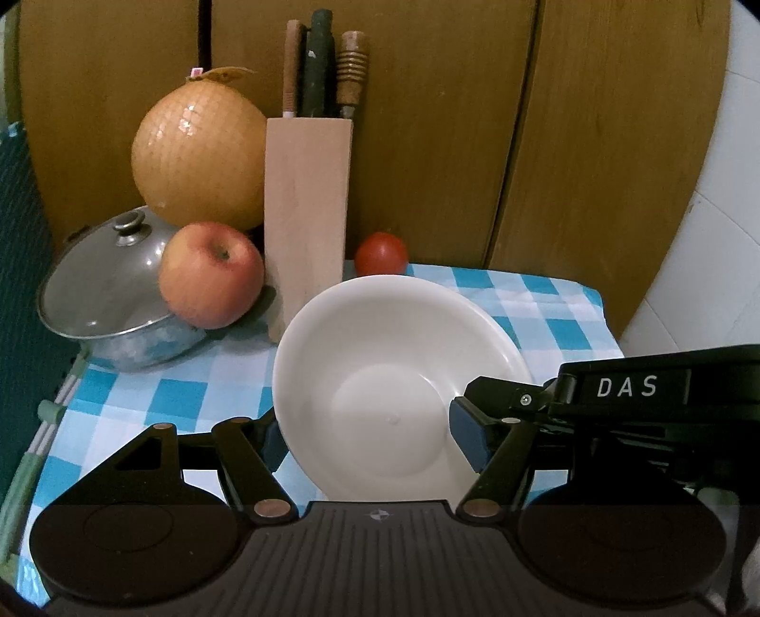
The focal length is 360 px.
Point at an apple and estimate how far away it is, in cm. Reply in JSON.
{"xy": [212, 268], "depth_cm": 20.6}
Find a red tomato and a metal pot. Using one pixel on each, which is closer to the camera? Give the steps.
Red tomato: at (381, 253), depth ~ 40.1 cm
Metal pot: at (99, 298), depth ~ 33.2 cm
Depths: 33.2 < 40.1
Closer: metal pot
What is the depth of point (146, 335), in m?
0.240
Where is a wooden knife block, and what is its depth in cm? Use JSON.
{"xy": [307, 163], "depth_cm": 25.6}
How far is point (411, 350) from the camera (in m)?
0.173
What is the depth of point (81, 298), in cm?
31.9
